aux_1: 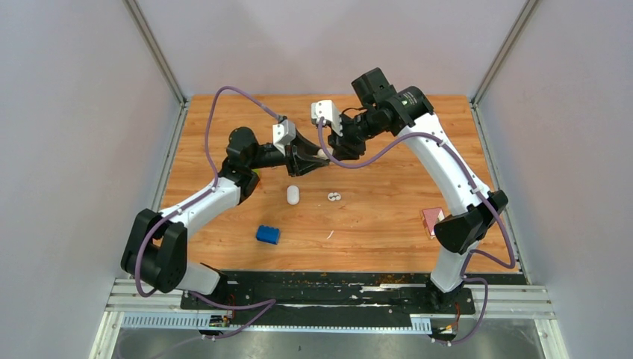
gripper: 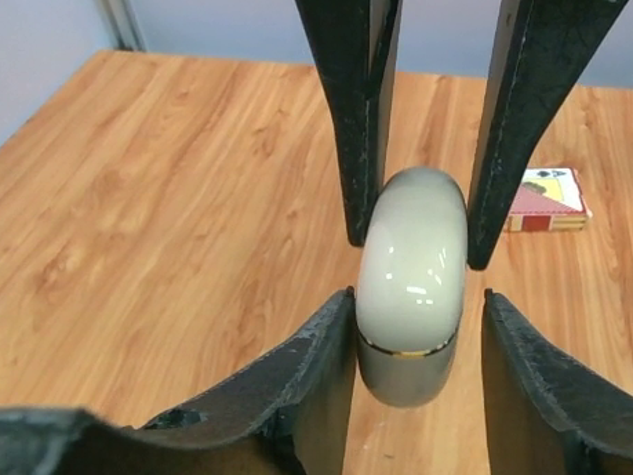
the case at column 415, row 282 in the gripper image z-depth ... 11.7 cm
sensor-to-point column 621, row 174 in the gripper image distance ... 55.8 cm
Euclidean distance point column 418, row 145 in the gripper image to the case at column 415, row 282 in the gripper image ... 52.6 cm
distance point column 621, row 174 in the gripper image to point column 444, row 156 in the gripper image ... 18.1 cm
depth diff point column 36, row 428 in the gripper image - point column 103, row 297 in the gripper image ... -49.3 cm
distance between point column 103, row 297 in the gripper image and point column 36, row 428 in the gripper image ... 51.9 cm
